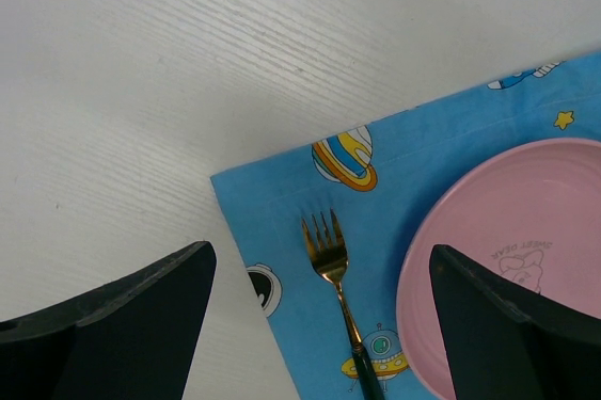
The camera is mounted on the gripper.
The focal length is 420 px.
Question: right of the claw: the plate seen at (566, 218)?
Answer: yes

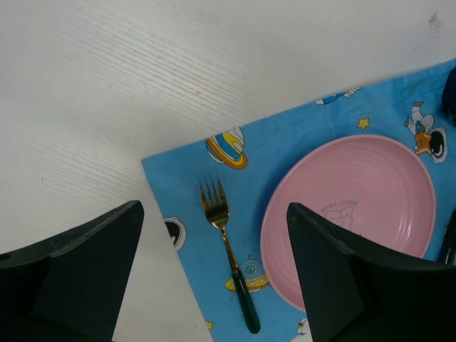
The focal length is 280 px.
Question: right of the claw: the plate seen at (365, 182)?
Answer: yes

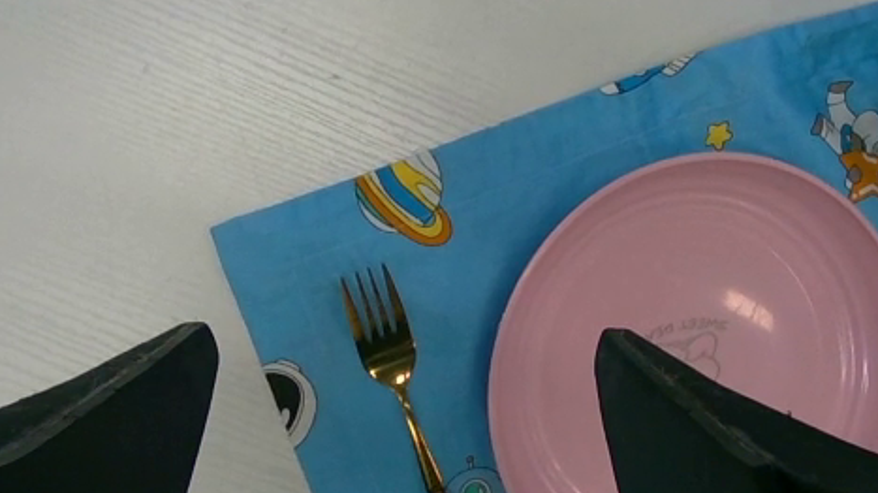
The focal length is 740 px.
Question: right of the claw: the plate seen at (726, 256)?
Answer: yes

